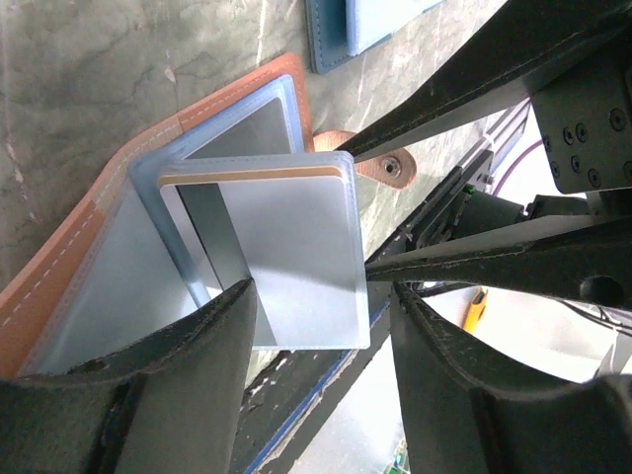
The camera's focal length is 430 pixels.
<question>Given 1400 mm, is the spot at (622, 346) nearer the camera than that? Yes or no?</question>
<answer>Yes.</answer>
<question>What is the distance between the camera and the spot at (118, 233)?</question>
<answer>Somewhere near 12.6 cm.</answer>
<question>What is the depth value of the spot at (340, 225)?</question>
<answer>Close to 12.7 cm.</answer>
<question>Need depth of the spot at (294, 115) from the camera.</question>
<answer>Close to 16.9 cm.</answer>
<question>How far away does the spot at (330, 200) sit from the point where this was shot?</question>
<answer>It's 12.1 cm away.</answer>
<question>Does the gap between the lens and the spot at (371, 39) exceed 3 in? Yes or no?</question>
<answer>Yes.</answer>
